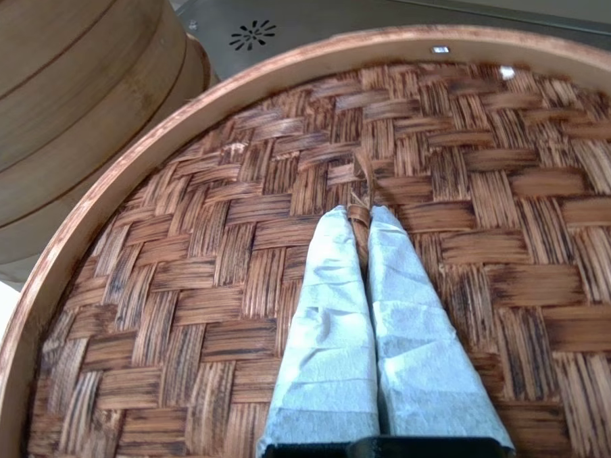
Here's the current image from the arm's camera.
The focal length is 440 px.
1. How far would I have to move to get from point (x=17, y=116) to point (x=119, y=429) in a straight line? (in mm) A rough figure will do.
Somewhere around 191 millimeters.
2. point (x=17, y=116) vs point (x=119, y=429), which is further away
Probably point (x=17, y=116).
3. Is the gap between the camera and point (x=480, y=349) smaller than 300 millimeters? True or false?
True
